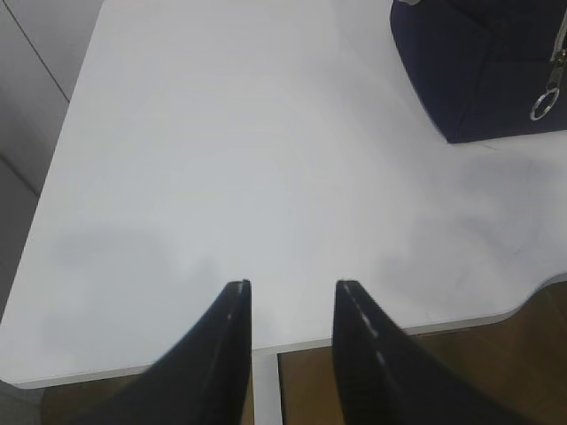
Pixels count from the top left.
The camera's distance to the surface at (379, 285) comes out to 30.7 cm.
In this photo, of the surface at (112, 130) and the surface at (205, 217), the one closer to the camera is the surface at (205, 217).
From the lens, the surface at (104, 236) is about 34.9 cm away.
